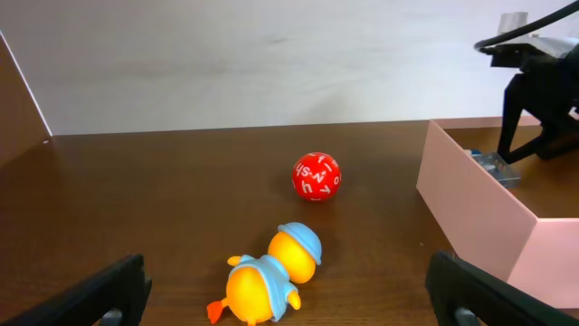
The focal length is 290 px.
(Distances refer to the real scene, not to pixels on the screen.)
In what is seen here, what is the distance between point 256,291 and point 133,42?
547mm

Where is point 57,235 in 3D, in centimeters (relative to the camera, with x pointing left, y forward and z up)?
(30.0, 37.4, -9.3)

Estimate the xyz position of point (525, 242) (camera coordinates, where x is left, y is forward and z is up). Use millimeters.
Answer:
(-180, 223, -60)

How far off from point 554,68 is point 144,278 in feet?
1.14

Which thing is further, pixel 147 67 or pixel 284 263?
pixel 147 67

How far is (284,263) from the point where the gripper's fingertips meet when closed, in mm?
186

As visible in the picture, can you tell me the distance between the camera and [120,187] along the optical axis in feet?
1.51

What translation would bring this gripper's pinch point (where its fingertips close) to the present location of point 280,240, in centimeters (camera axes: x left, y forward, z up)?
(0.9, 18.9, -4.0)

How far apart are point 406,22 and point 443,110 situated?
20.5 cm

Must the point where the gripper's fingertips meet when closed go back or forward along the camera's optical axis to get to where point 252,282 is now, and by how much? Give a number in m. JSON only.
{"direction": "forward", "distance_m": 0.146}

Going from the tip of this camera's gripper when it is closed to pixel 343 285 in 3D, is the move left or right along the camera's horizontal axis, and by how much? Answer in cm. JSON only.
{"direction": "right", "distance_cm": 5.3}

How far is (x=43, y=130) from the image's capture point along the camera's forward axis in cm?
64.7

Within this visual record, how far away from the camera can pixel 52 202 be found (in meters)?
0.44

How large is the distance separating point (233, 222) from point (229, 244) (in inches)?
1.51

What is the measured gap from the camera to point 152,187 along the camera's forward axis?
17.99 inches

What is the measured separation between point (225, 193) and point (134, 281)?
35.1 centimetres

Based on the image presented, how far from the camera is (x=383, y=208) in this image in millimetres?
385

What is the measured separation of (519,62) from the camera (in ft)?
1.00

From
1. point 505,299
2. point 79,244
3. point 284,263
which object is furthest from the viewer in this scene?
point 79,244

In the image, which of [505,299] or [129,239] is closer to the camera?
[505,299]

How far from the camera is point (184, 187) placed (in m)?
0.45

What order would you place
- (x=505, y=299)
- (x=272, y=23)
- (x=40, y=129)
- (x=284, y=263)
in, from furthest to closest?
(x=40, y=129)
(x=272, y=23)
(x=284, y=263)
(x=505, y=299)

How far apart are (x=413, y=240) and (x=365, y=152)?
21.5 centimetres

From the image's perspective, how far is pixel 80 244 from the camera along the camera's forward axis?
1.175 ft

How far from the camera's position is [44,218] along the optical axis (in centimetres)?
40.7

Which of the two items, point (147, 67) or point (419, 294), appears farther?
point (147, 67)

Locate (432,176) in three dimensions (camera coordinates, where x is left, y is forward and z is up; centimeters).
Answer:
(-18.4, 37.8, -1.6)
